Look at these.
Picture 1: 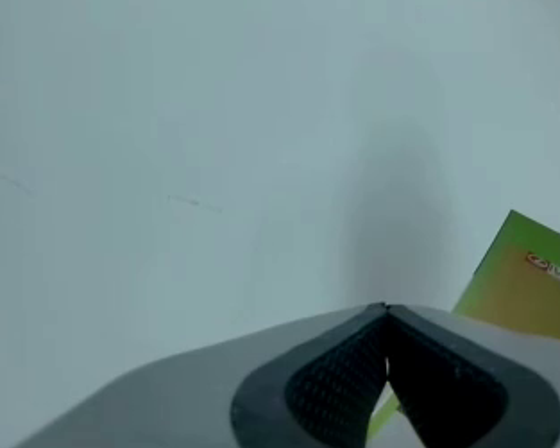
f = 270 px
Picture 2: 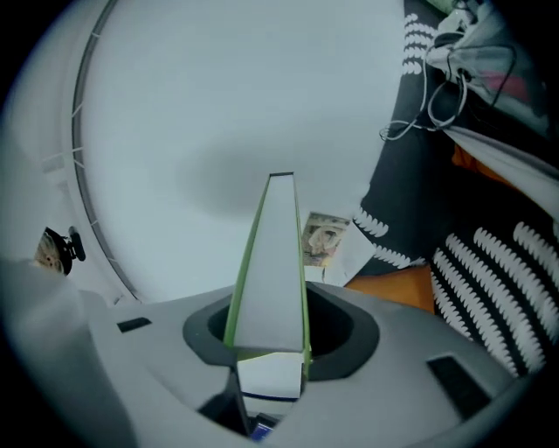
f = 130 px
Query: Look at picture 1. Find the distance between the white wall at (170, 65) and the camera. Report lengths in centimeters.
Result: 45.3 cm.
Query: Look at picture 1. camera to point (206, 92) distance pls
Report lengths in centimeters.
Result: 46.1 cm.
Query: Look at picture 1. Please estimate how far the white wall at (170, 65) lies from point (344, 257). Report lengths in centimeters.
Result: 46.9 cm.
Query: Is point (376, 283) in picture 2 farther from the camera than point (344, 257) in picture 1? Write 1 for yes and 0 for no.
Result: 0
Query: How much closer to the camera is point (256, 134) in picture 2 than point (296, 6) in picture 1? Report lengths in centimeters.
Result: 12.0 cm.
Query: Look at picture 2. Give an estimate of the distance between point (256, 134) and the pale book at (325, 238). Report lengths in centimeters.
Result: 37.6 cm.
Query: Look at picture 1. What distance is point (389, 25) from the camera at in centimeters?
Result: 44.4 cm.
